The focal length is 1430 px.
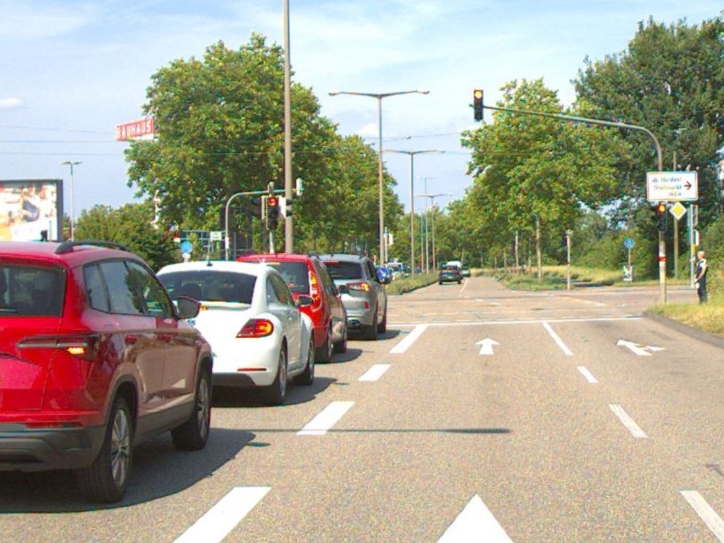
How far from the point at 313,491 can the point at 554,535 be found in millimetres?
2123

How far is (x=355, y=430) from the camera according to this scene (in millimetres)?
13188

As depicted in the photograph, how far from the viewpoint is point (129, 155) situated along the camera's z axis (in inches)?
3108

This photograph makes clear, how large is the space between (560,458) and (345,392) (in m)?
6.09

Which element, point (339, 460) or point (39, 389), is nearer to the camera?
point (39, 389)

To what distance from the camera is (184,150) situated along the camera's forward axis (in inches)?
3047

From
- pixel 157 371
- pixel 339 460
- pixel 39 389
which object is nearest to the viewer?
pixel 39 389

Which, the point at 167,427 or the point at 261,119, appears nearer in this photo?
the point at 167,427

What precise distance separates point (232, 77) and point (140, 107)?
5143mm

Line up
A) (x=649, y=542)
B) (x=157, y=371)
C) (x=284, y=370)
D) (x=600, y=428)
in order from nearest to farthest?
1. (x=649, y=542)
2. (x=157, y=371)
3. (x=600, y=428)
4. (x=284, y=370)

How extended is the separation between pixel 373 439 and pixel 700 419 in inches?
139

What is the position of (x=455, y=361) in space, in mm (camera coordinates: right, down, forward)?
(1483, 1363, 22622)

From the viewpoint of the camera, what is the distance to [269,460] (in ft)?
37.2

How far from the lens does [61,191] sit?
219 ft

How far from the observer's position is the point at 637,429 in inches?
520

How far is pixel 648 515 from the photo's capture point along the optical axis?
8716 millimetres

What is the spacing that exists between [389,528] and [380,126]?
68345 mm

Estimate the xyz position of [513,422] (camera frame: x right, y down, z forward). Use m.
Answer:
(1.48, 1.41, 13.96)

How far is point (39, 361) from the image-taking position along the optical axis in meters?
8.72

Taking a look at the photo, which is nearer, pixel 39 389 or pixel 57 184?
pixel 39 389

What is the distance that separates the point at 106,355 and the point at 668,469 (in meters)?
4.28

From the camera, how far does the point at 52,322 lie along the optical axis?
8.74 m

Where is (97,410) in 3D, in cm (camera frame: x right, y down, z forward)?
(-159, 80, 888)
